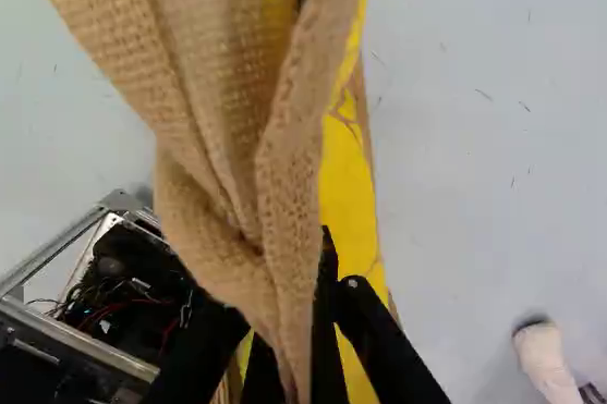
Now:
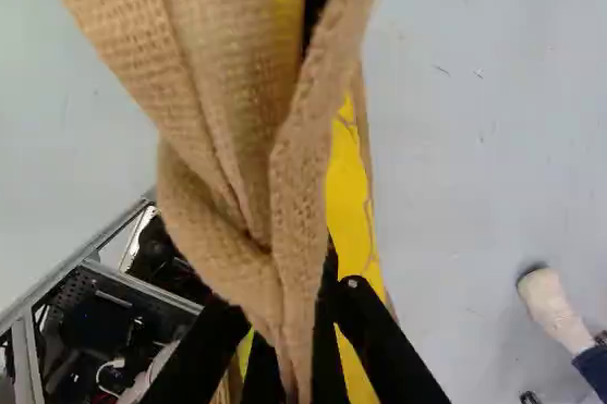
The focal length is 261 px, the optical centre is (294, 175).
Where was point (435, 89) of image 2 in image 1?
[469, 118]
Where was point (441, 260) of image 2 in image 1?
[438, 303]
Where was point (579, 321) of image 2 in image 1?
[572, 382]
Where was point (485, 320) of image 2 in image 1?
[472, 364]
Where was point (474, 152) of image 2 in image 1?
[499, 195]
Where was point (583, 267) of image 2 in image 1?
[585, 324]
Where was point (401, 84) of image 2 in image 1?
[430, 106]
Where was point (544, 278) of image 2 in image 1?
[543, 333]
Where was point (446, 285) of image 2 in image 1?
[438, 328]
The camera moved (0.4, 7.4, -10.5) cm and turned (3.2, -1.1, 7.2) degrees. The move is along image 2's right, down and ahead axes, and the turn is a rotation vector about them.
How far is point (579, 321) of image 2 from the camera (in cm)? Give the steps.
In image 1: (572, 382)
Lens distortion: too large to triangulate
Depth by eye ≈ 73.1 cm
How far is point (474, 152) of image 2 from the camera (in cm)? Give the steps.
In image 1: (499, 195)
Lens distortion: small
Corrected for the turn = (499, 195) rotated by (-3.2, 1.1, -7.2) degrees = (510, 183)
Parallax in x = 510 − 474 = 36 px
Pixels from centre = 510 − 294 = 216 px
Depth = (focal length × move right − pixels from centre × move ahead) / parallax = (261 × 0.4 − 216 × (-10.5)) / 36 = (104.4 − (-2268)) / 36 = 2372.4 / 36 = 65.9 cm
